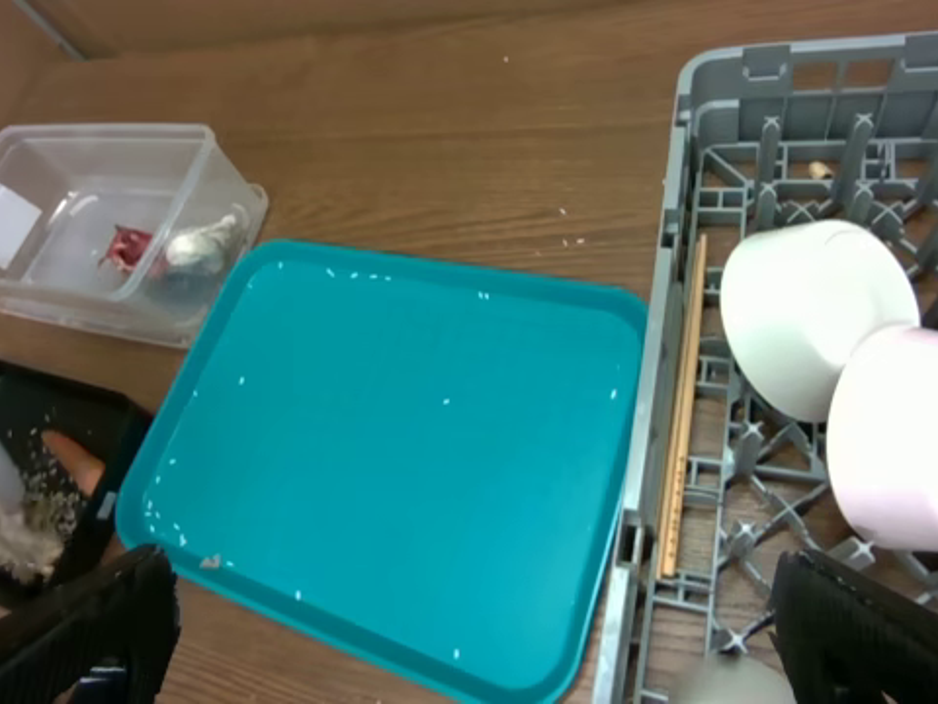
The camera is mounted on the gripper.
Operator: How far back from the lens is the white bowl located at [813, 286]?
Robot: ~325 mm
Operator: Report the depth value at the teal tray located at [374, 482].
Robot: ~488 mm
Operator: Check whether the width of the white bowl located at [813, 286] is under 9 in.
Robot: yes
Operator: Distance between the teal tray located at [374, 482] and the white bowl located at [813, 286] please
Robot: ~329 mm
